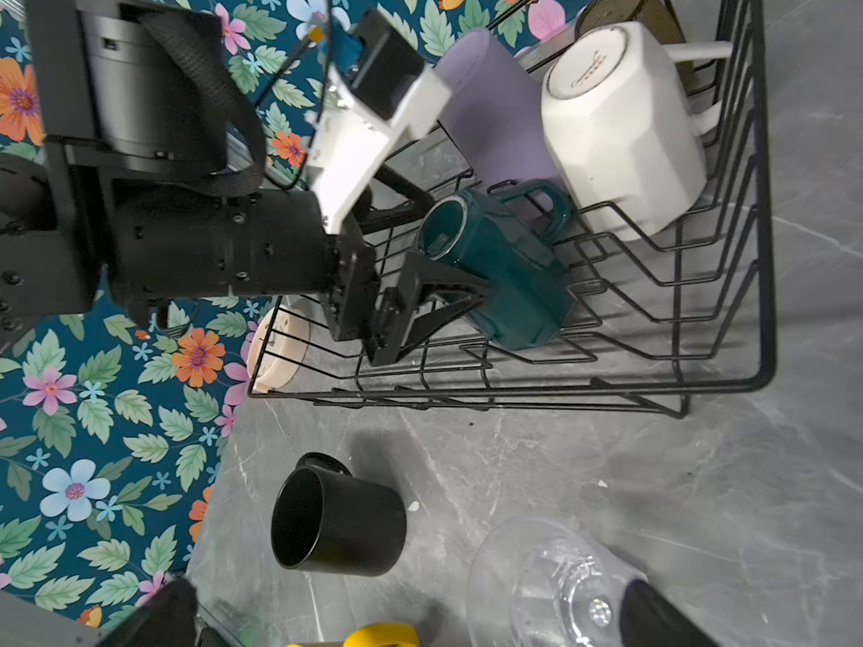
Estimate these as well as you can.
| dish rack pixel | <766, 250> |
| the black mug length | 12 cm |
